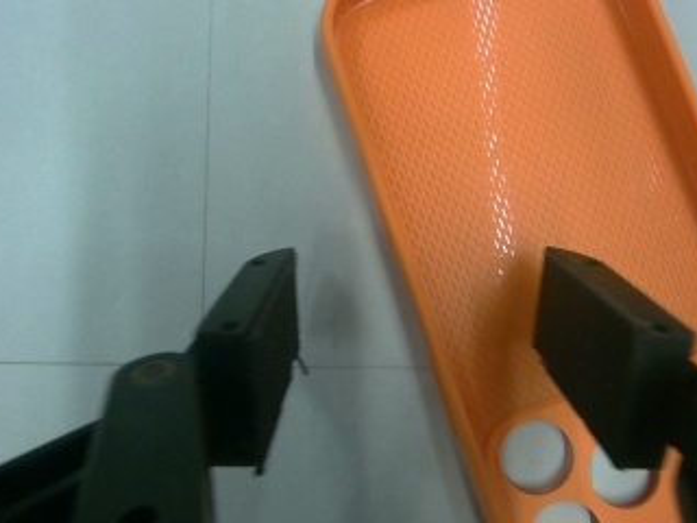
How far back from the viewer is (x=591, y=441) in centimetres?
10.8

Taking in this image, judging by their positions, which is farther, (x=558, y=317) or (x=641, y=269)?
(x=641, y=269)

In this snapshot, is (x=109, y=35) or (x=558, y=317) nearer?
(x=558, y=317)

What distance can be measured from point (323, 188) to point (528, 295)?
5.6 cm

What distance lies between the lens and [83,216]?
0.12 meters

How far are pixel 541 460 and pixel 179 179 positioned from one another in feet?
0.37

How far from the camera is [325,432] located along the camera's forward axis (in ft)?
0.38

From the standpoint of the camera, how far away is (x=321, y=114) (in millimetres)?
119

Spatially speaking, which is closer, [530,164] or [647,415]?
[647,415]

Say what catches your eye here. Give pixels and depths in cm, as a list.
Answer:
- phone case [536, 175]: 11.3 cm

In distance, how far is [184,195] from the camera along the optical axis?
0.392ft

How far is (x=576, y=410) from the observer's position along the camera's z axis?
77 mm

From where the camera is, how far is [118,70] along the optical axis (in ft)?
0.40

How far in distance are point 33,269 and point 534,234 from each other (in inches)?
4.83

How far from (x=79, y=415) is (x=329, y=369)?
61mm

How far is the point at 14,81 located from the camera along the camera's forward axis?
0.12 metres

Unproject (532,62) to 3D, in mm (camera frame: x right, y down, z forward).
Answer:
(46, -49, 114)

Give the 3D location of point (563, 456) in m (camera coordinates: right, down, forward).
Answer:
(0.052, 0.047, 0.111)
